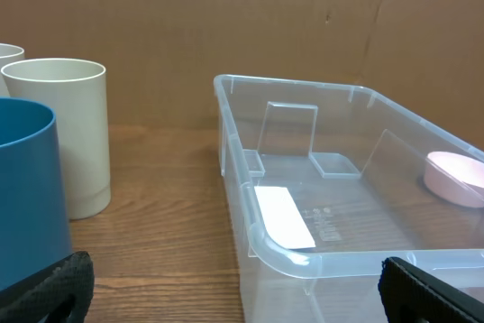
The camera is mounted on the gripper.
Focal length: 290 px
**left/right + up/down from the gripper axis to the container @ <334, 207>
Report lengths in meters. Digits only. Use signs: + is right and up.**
[0.134, -0.163]

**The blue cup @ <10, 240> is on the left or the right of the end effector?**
left

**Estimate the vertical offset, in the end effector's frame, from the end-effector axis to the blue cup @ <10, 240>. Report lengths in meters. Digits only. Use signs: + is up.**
-0.060

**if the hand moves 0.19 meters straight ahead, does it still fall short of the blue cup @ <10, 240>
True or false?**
False

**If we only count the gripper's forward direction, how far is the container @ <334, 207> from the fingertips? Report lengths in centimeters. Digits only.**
27.0

